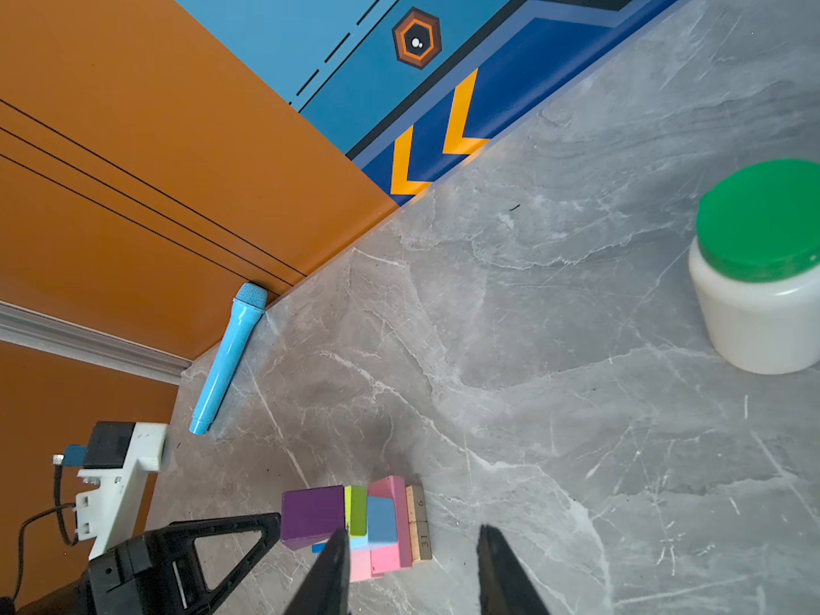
With the green cap at 773,222 as the goal, is the required motion of the purple block at 311,508 to the left or to the right in the image? Answer: right
Would carrying the purple block at 311,508 to the green cap at 773,222 move it farther from the camera or closer to the camera? Answer: closer
Down or up: in the picture, where is the green cap at 773,222 compared with the purple block at 311,508? Answer: up
